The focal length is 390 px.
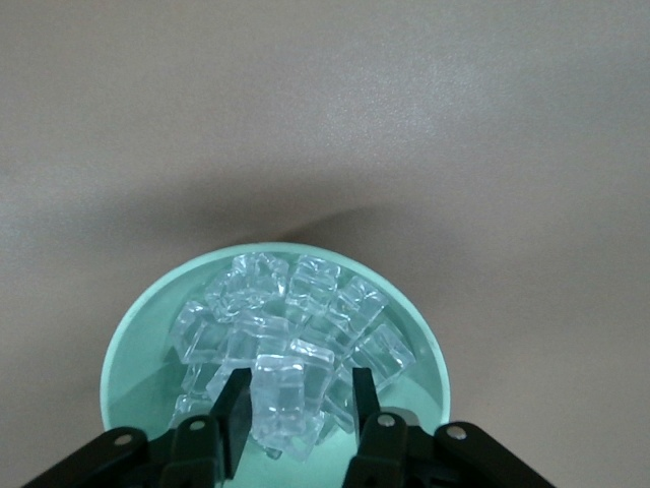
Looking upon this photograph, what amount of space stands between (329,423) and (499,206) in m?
0.13

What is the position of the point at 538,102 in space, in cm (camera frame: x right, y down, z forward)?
(9.8, -6.6, 18.0)

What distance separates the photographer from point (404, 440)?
0.350 ft

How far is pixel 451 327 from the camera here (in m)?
0.20

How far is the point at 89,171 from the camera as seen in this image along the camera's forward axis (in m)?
0.19

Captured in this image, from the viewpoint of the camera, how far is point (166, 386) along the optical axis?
18.3 centimetres

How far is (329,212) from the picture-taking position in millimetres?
192

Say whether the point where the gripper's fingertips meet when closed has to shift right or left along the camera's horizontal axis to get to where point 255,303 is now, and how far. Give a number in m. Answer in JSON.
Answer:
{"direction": "left", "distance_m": 0.021}

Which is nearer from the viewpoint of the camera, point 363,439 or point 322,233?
point 363,439

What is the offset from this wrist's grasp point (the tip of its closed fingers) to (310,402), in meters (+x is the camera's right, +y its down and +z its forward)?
(0.003, 0.009, 0.009)

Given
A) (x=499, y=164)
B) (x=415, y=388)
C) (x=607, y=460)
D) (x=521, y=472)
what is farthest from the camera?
(x=607, y=460)

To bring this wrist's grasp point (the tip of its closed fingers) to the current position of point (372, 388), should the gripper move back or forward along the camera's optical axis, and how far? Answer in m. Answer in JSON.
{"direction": "back", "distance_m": 0.025}

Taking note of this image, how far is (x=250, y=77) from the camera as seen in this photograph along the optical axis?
178 millimetres

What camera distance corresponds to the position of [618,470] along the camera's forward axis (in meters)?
0.22

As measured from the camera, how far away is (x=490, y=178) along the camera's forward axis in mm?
188

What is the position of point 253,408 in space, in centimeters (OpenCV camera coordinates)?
(-3.2, 7.0, 16.9)

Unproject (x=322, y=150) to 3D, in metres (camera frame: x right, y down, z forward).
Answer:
(-0.002, -0.044, 0.185)

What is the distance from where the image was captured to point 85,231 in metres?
0.19

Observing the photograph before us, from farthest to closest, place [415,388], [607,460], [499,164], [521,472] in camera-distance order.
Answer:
[607,460]
[499,164]
[415,388]
[521,472]

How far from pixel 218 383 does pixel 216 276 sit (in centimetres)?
5.1

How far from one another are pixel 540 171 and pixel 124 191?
0.20 m

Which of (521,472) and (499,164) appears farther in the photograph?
(499,164)

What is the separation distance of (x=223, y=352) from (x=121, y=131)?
4.48 inches

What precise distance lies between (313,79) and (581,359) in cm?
20.0

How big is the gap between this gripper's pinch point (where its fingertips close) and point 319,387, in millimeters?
12

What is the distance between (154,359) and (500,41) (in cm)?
21.2
